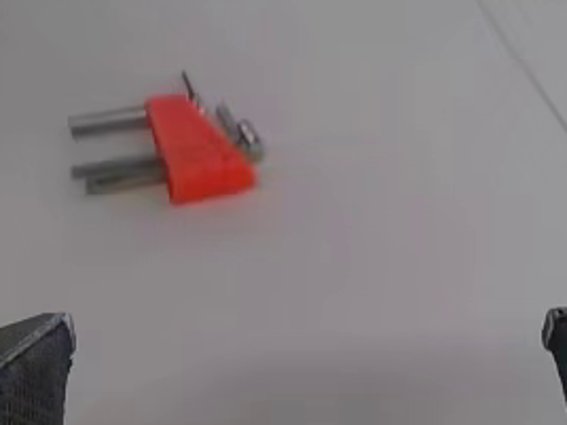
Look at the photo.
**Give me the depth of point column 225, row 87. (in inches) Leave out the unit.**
13.3

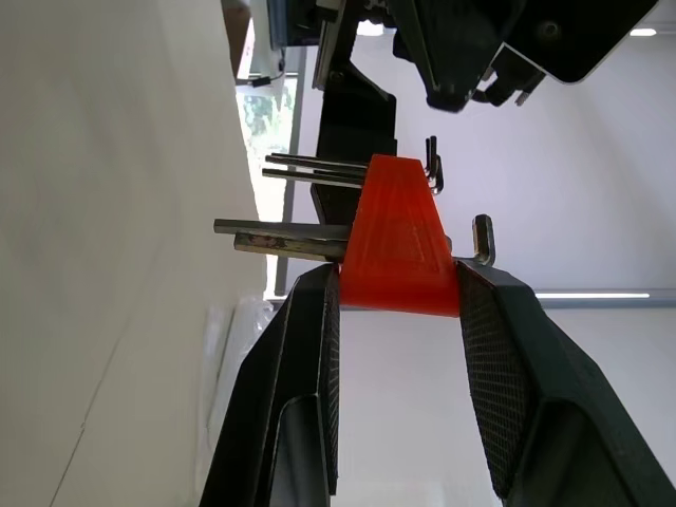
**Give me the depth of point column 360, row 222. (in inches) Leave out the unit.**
4.4

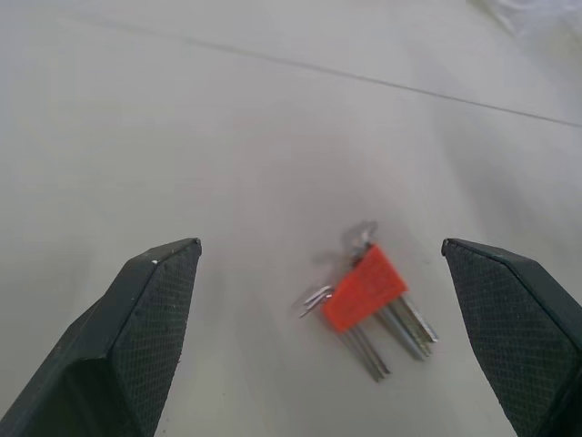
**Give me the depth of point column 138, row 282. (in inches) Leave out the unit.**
2.7

